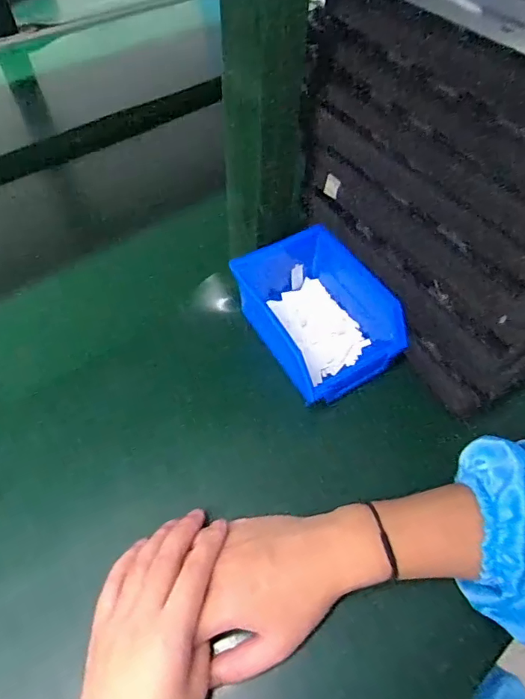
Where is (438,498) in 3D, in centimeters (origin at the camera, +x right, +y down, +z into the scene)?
(13.4, 11.2, 36.6)

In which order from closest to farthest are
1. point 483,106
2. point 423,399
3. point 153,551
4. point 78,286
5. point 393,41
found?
point 483,106
point 393,41
point 153,551
point 423,399
point 78,286

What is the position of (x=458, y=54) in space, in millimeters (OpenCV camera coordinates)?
(112, -169, 264)

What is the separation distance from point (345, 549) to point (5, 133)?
0.982m

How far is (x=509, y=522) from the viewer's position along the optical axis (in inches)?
12.55

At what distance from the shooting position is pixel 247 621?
0.309 meters

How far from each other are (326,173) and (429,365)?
19.2cm

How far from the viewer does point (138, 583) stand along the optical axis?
0.320 meters

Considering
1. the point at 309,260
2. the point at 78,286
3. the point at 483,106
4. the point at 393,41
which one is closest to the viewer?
the point at 483,106

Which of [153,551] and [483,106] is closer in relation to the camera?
[483,106]

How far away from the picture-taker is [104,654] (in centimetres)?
29.9

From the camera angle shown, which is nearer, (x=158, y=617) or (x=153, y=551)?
(x=158, y=617)

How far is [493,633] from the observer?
331 mm

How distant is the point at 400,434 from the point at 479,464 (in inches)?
3.81

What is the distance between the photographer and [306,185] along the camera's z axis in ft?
1.463

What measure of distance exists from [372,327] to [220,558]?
0.240 meters

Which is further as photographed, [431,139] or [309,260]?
[309,260]

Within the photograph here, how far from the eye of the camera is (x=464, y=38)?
0.846 feet

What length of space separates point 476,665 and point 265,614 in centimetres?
14.7

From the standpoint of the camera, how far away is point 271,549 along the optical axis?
329 millimetres

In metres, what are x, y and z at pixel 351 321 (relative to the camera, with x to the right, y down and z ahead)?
(0.087, -0.028, 0.465)

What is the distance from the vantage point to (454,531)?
0.353m

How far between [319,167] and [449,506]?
0.300 metres
